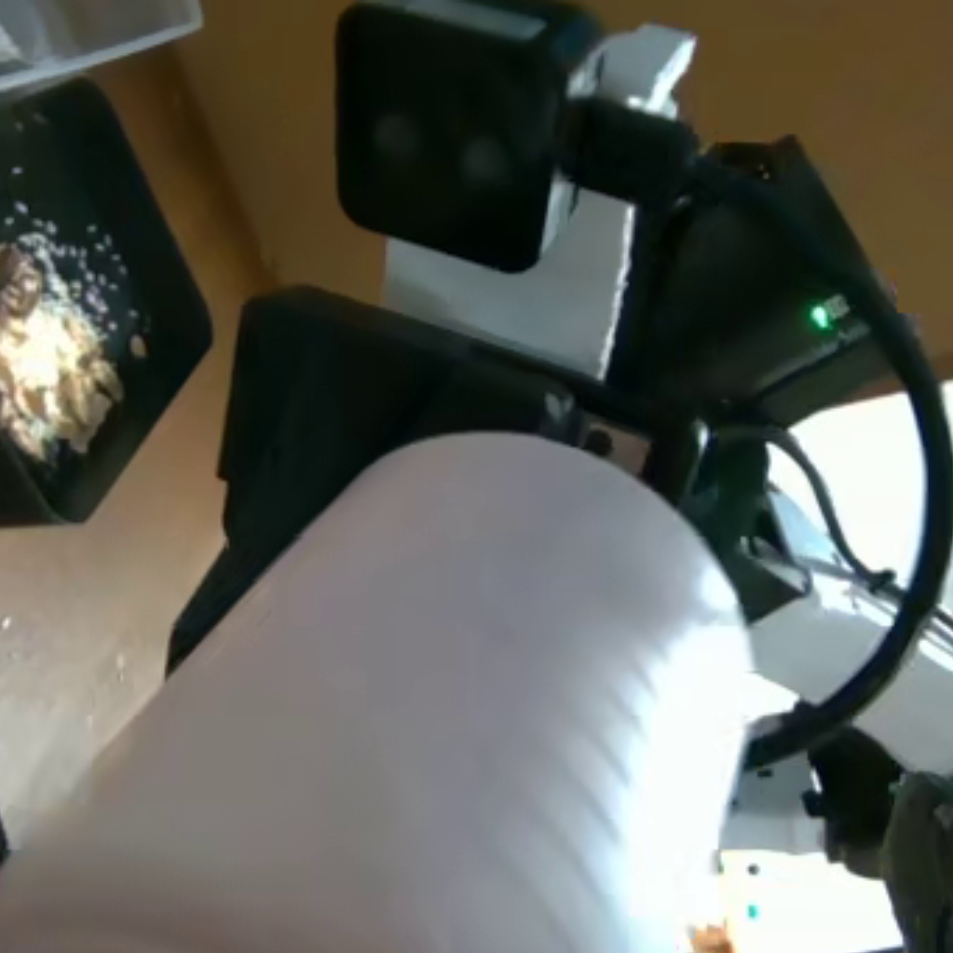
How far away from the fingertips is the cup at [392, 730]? 0.7 inches
